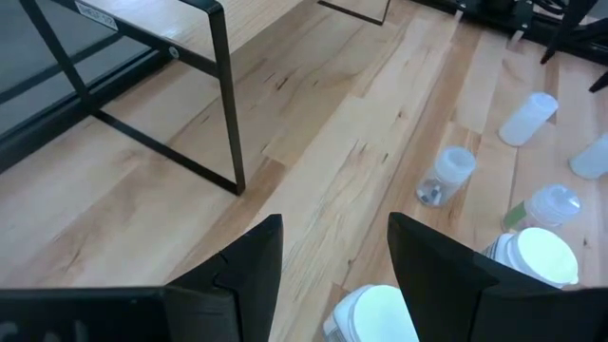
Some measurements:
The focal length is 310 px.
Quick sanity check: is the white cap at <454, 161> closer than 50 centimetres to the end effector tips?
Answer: Yes
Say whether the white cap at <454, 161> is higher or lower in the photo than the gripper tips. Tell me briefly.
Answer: In the photo, the white cap at <454, 161> appears higher than the gripper tips.
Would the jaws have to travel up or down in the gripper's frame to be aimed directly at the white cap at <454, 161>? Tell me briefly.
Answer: Go down.
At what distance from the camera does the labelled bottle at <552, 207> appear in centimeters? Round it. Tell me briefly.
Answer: Roughly 26 centimetres from the viewpoint.
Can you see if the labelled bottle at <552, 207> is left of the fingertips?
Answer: No
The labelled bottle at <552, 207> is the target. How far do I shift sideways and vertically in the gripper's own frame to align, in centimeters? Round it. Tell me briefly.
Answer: Move the gripper 20 centimetres right and 6 centimetres down.
